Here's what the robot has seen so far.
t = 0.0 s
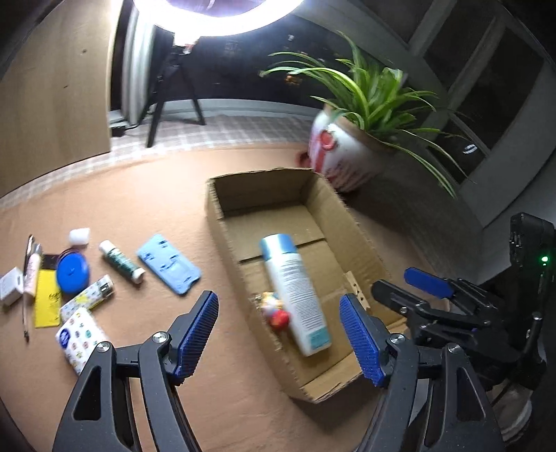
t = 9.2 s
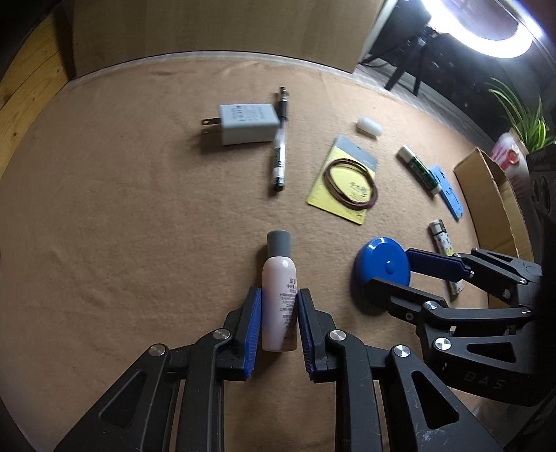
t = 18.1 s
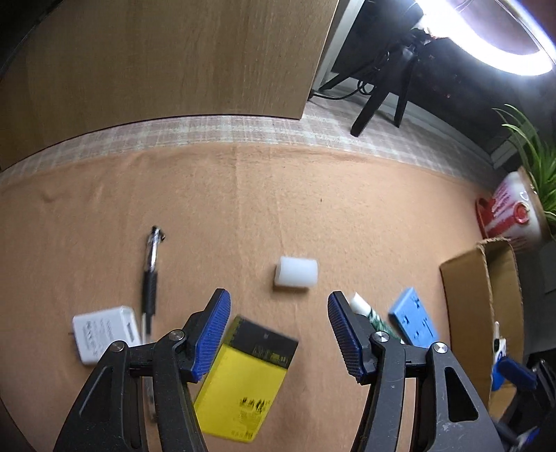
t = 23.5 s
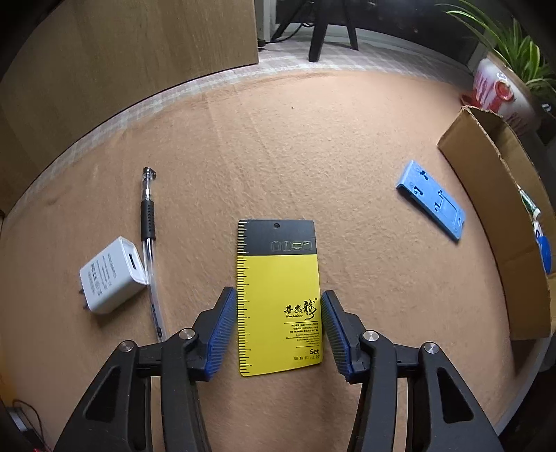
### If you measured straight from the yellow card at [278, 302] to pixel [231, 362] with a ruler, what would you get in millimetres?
48 millimetres

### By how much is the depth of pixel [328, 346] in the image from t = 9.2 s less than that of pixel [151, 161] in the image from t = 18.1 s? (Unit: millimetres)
94 millimetres

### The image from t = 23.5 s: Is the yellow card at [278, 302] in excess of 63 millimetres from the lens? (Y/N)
Y

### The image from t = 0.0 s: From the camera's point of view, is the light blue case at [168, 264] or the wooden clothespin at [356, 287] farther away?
the wooden clothespin

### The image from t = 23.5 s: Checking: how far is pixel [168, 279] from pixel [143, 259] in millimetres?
26 millimetres

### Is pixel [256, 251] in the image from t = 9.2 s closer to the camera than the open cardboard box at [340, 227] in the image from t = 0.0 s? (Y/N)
Y

